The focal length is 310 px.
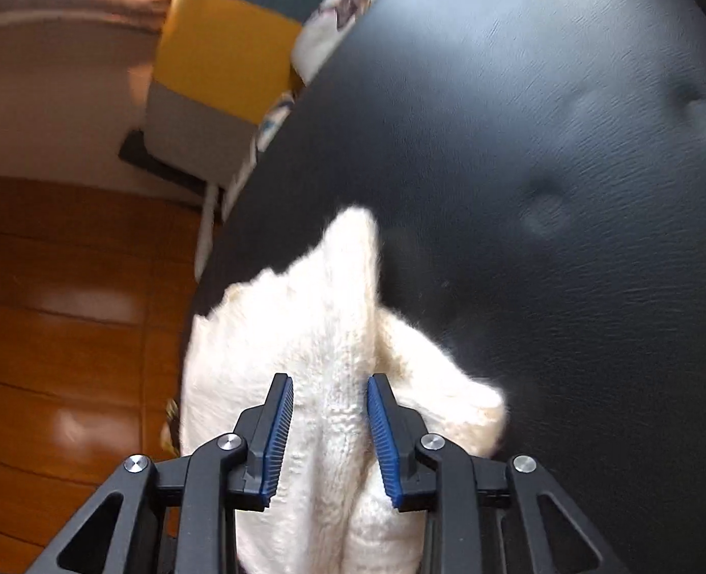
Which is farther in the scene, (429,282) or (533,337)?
(429,282)

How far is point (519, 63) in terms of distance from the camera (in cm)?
12.2

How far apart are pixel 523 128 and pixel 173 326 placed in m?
1.557

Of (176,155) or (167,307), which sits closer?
(176,155)

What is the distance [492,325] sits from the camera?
0.433 ft

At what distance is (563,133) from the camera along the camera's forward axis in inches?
4.19

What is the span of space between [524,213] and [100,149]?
173.7cm

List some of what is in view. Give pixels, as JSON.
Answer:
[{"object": "sweater", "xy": [335, 350]}]

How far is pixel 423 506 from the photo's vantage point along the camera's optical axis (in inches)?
2.61

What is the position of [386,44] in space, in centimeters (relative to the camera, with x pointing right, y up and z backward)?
(3.7, 22.8, -22.8)

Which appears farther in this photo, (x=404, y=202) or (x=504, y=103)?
(x=404, y=202)

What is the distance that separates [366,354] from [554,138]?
134mm

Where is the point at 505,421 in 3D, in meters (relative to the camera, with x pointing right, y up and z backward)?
(0.068, -0.058, -0.116)

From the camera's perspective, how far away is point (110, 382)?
1.033 meters

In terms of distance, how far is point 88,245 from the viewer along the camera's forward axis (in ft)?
3.792

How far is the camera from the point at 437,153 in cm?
17.2

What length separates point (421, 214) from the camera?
0.586 ft

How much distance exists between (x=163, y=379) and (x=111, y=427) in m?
0.353
